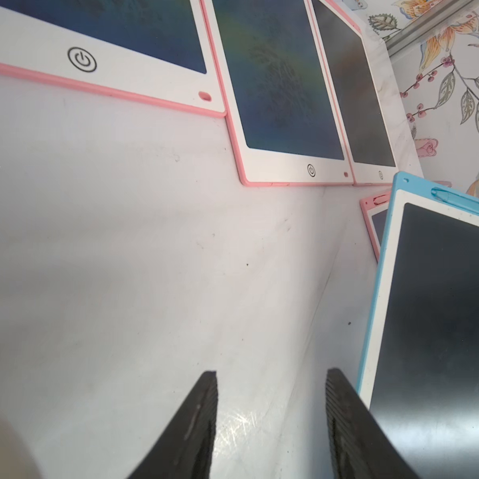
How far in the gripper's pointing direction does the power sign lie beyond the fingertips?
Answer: ~10.4 cm
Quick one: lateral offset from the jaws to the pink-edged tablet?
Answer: Left 10.5 cm
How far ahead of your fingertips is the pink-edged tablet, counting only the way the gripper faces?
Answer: ~11.6 cm
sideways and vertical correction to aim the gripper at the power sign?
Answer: Left 10.2 cm, up 10.1 cm
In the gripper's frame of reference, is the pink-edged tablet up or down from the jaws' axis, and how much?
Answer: Up 11.7 cm
